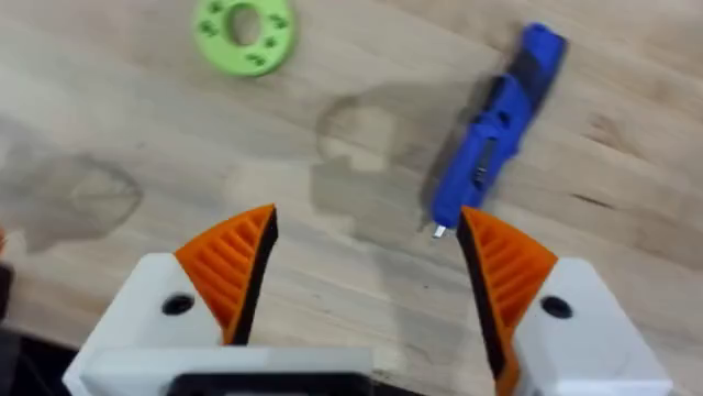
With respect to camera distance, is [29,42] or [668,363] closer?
[29,42]

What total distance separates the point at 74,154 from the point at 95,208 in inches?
2.26

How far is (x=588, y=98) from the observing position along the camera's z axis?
1.289ft

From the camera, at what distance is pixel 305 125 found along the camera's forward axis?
1.310 feet

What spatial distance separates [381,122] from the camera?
0.399 m

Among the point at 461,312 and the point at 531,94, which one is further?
the point at 461,312

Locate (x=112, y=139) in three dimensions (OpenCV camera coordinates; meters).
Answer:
(-0.243, -0.053, 0.401)

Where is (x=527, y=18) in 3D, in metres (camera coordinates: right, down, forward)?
(0.161, -0.164, 0.378)

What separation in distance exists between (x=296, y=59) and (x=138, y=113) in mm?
164

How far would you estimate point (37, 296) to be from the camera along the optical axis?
0.434m

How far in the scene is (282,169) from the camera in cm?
40.9

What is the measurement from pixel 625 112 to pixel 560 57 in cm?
10.1

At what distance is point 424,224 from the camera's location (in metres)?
0.421

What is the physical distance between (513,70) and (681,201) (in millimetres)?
235

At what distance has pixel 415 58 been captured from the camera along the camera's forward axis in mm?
386

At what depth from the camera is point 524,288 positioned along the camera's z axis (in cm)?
13.0

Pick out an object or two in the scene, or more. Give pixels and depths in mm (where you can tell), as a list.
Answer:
- blue screwdriver [495,131]: 362 mm
- flat green ring [244,25]
